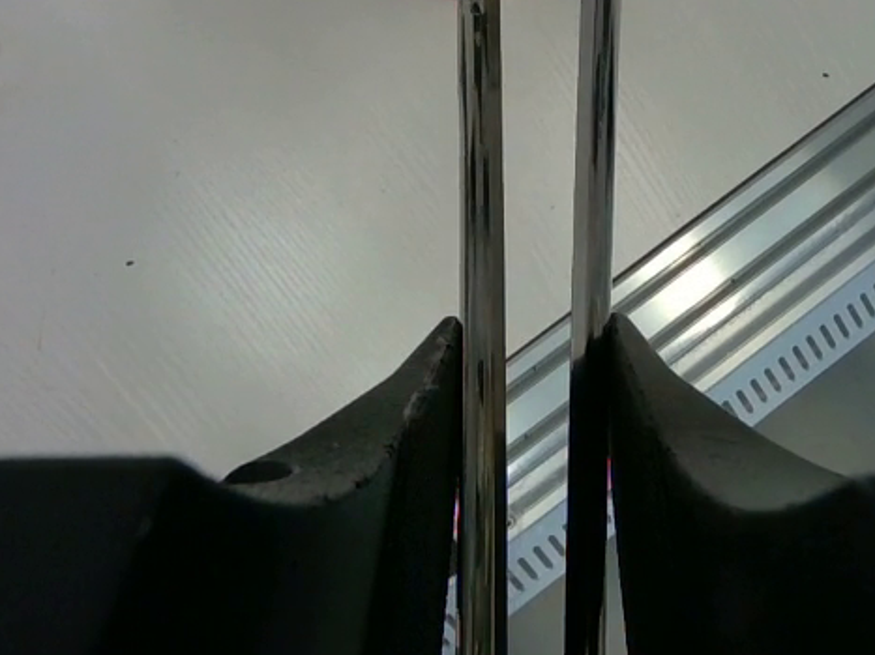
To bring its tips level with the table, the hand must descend 25 centimetres.
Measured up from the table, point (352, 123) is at 0 centimetres.
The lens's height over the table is 40 centimetres.
